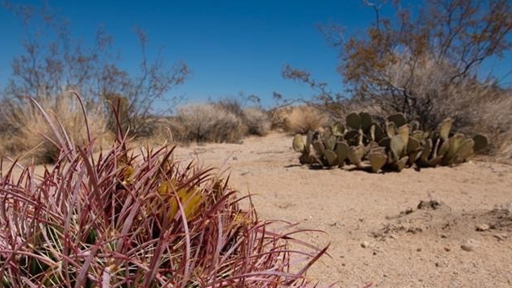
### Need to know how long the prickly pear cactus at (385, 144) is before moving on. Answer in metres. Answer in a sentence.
Physically, the prickly pear cactus at (385, 144) is about 1.63 meters in length.

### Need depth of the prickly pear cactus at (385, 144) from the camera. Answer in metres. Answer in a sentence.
The prickly pear cactus at (385, 144) is at a depth of 3.84 meters.

